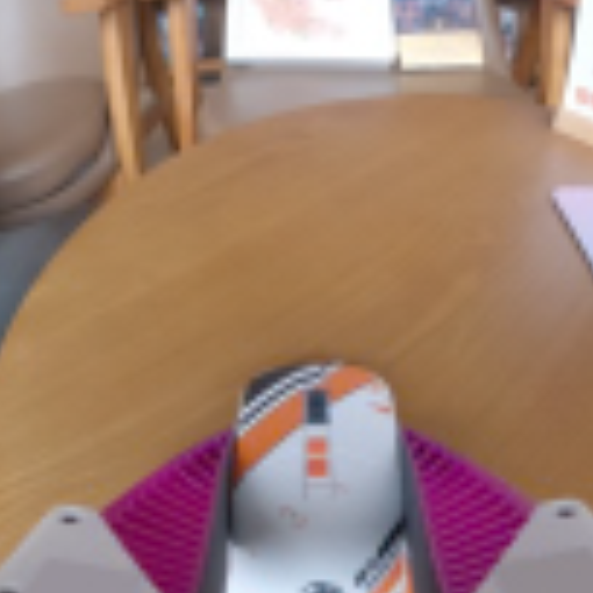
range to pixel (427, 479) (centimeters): 12
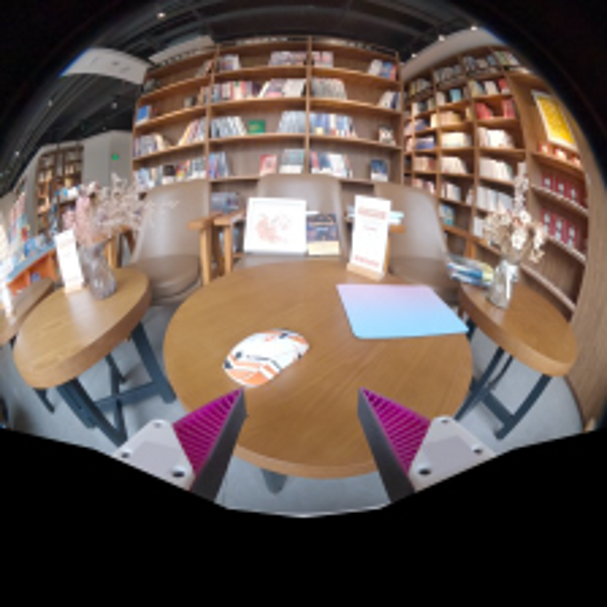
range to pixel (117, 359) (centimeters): 93
